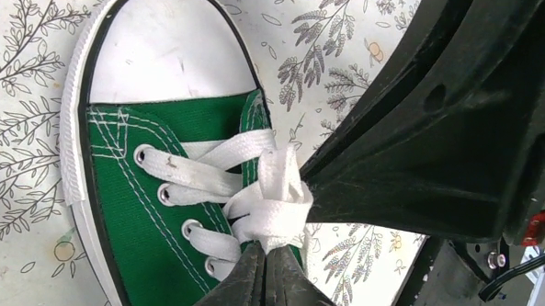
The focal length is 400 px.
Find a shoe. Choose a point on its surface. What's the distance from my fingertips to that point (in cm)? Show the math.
Where the fingertips would meet: at (270, 253), depth ≈ 14.9 cm
Shoe: at (170, 153), depth ≈ 15.2 cm
Forward = object depth − fingertip depth = 15.2 − 14.9 = 0.3 cm
Right of the fingertips ≈ -3.9 cm
Down from the fingertips ≈ -3.8 cm
Total distance = √(forward² + right² + down²) = √(0.3² + (-3.9)² + (-3.8)²) = 5.5 cm
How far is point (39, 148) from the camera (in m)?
0.166
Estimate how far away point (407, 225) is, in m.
0.152
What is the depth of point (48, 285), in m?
0.165
